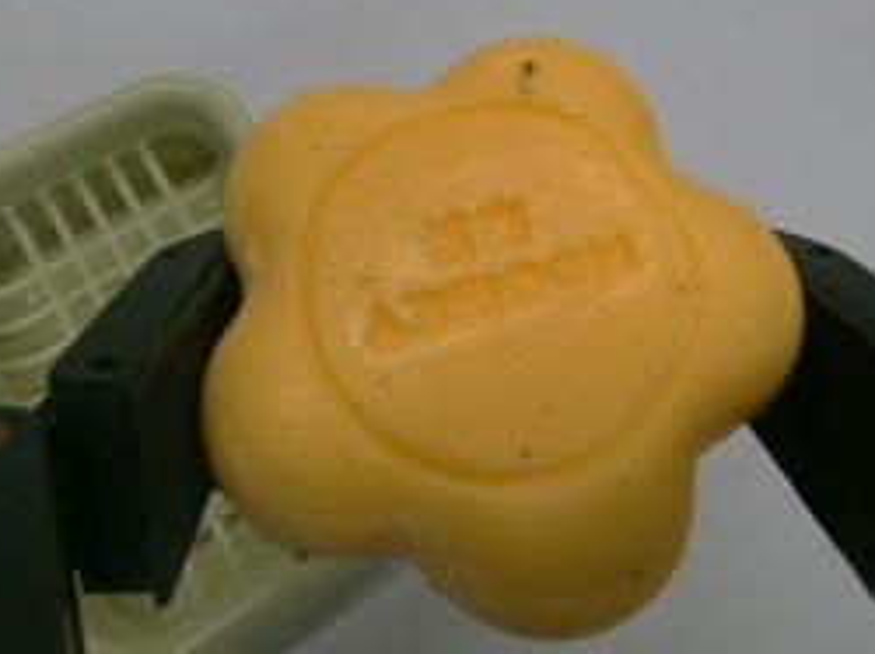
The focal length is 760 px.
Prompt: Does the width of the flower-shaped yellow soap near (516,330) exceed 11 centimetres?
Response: No.

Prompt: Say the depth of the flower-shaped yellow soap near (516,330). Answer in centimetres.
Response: 6.7

